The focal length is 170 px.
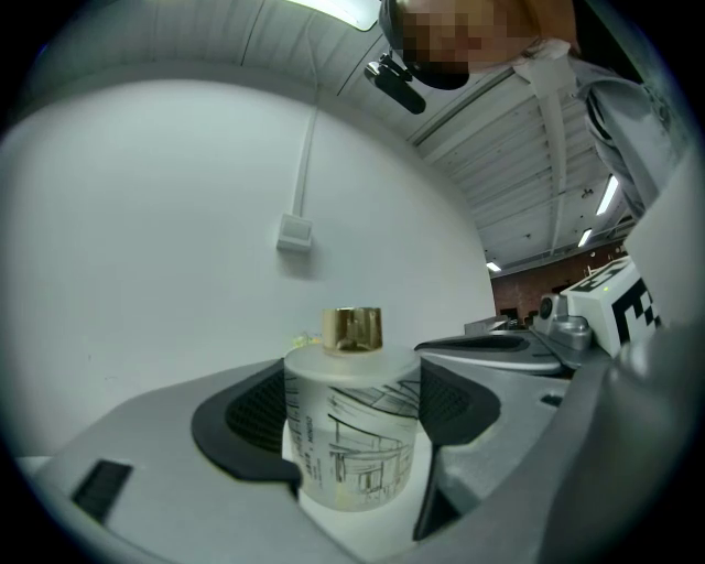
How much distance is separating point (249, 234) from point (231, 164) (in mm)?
270

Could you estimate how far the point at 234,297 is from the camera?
0.35 metres

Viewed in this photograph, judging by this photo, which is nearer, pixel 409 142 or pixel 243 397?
pixel 243 397

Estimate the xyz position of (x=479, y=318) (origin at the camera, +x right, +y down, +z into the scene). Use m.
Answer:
(1.006, 0.311, 1.139)

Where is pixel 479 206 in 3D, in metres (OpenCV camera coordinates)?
(1.900, -1.124, 2.060)

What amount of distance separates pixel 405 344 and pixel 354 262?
1.210 feet

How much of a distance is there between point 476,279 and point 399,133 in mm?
1458

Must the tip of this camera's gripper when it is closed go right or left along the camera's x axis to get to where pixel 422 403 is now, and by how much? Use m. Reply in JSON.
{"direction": "right", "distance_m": 0.028}

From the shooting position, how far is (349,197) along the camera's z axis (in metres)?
0.62

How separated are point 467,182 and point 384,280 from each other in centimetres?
209.4

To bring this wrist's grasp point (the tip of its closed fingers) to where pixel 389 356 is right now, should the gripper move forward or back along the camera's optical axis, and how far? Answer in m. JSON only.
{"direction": "back", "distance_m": 0.032}

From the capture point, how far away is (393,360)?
2.92 inches

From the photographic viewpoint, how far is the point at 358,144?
76.0cm

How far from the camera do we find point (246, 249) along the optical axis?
38.8 centimetres

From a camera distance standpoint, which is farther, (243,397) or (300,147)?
(300,147)

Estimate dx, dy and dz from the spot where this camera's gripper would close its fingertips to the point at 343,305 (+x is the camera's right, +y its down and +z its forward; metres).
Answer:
(-0.043, 0.023, 0.388)

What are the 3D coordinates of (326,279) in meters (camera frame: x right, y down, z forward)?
(-0.083, -0.003, 0.490)

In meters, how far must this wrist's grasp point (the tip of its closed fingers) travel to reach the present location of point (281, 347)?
0.35

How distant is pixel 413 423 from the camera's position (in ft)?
0.21

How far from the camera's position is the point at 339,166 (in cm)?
63.5

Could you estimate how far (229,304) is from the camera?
0.34 meters

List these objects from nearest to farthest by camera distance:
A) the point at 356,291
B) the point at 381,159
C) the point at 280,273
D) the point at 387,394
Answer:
the point at 387,394 < the point at 280,273 < the point at 356,291 < the point at 381,159

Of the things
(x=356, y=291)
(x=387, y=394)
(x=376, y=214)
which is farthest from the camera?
(x=376, y=214)

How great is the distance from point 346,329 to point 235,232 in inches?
18.16

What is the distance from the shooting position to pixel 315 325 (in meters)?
0.44

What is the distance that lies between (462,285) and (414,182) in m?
0.78

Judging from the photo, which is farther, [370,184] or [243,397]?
[370,184]
